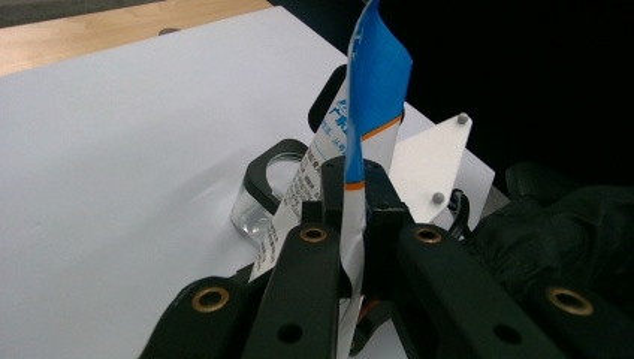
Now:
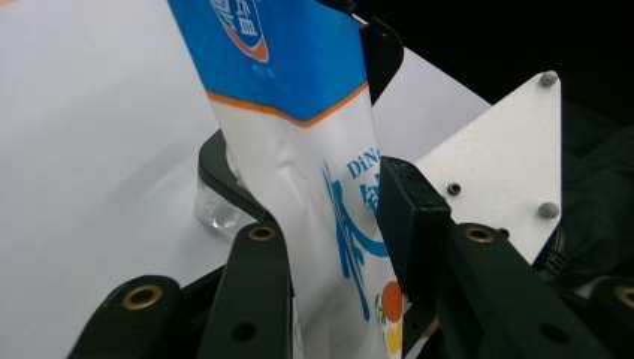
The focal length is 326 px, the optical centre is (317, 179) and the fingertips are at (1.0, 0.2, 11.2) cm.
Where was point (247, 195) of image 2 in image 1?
[278, 202]
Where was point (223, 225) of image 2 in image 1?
[251, 230]
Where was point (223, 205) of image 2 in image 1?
[254, 213]
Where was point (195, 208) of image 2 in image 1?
[231, 215]
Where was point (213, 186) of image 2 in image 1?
[254, 194]
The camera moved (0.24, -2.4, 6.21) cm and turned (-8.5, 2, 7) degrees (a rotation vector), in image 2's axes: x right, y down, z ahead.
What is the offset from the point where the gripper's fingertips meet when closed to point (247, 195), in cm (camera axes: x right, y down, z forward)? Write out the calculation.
Same point in image 1: (278, 202)
Lens distortion: small
Corrected for the turn = (278, 202) rotated by (8.5, -2, -7) degrees = (267, 159)
Parallax in y = 159 - 195 = -36 px
Pixels from centre = 159 - 179 = -20 px
Depth = (focal length · move down - pixels from centre · move ahead) / parallax = (326 · (-2.4) - (-20) · 6.21) / (-36) = (-782.4 - (-124.2)) / (-36) = -658.2 / (-36) = 18.3 cm
Right of the camera = (x - centre x) · depth / focal length = (247 - 317) · 18.3 / 326 = -3.9 cm
Down from the camera = (y - centre y) · depth / focal length = (195 - 179) · 18.3 / 326 = 0.9 cm
From the fingertips = (right, down, depth) - fingertips = (-3.9, 0.9, 18.3) - (1.0, 0.2, 11.2) = (-4.9, 0.7, 7.1) cm
Between the fingers? no
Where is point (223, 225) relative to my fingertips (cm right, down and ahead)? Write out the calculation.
Same point in image 1: (251, 230)
Lens distortion: small
Corrected for the turn = (251, 230) rotated by (8.5, -2, -7) degrees = (244, 190)
Parallax in y = 190 - 225 = -35 px
Pixels from centre = 190 - 179 = 11 px
Depth = (focal length · move down - pixels from centre · move ahead) / parallax = (326 · (-2.4) - 11 · 6.21) / (-35) = (-782.4 - 68.31) / (-35) = -850.71 / (-35) = 24.3 cm
Right of the camera = (x - centre x) · depth / focal length = (223 - 317) · 24.3 / 326 = -7.0 cm
Down from the camera = (y - centre y) · depth / focal length = (225 - 179) · 24.3 / 326 = 3.4 cm
From the fingertips = (right, down, depth) - fingertips = (-7.0, 3.4, 24.3) - (1.0, 0.2, 11.2) = (-8.0, 3.2, 13.1) cm
Between the fingers? no
